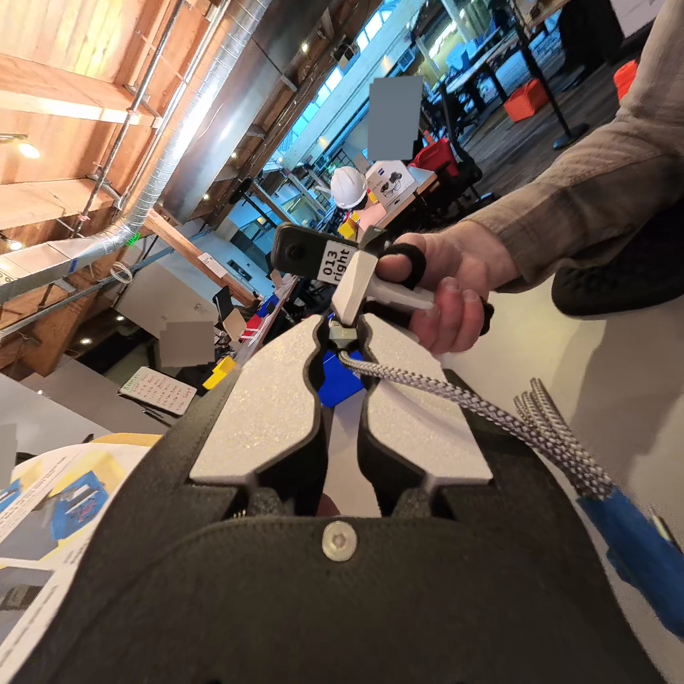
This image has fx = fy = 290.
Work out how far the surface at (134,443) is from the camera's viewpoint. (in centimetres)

around 41cm

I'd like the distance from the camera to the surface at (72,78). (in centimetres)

around 261cm

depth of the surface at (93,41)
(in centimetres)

around 259cm

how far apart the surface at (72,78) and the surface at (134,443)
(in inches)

around 157in

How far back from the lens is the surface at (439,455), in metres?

around 0.07m

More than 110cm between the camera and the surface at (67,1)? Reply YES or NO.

YES

